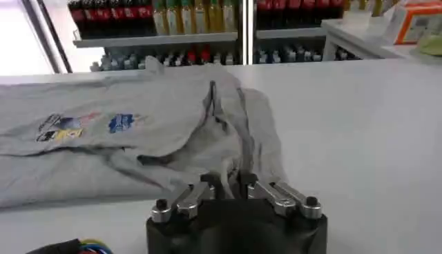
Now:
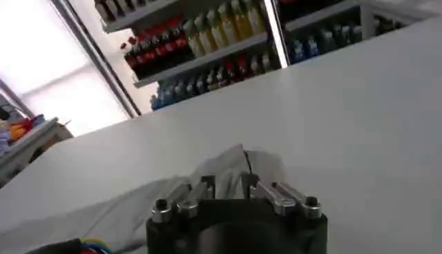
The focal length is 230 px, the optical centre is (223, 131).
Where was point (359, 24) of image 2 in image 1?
[320, 53]
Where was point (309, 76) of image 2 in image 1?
[287, 78]
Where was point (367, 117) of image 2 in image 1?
[350, 130]
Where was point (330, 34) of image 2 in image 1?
[294, 54]
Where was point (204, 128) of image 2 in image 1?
[160, 102]
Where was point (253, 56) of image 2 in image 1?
[217, 54]
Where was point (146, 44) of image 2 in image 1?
[101, 0]
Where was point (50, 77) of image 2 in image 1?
out of view
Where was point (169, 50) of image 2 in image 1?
[128, 15]
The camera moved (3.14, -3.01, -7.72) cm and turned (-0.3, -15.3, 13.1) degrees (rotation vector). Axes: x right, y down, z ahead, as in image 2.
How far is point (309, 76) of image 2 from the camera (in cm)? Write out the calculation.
Match in image 1: (287, 78)
Lens distortion: small
Without the rotation = (287, 78) rotated by (0.3, 15.3, -13.1) degrees = (344, 49)
Parallax in x = 344 - 309 = 35 px
Pixels from centre = 344 - 223 = 121 px
Depth = (focal length * move right - pixels from centre * move ahead) / parallax = (230 * 3.14 - 121 * (-7.72)) / 35 = (722.2 - (-934.12)) / 35 = 1656.32 / 35 = 47.3 cm
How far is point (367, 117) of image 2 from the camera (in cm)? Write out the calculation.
Match in image 1: (350, 130)
Lens distortion: small
Without the rotation = (350, 130) rotated by (0.3, 15.3, -13.1) degrees = (441, 85)
Parallax in x = 441 - 367 = 74 px
Pixels from centre = 441 - 223 = 218 px
Depth = (focal length * move right - pixels from centre * move ahead) / parallax = (230 * 3.14 - 218 * (-7.72)) / 74 = (722.2 - (-1682.96)) / 74 = 2405.16 / 74 = 32.5 cm
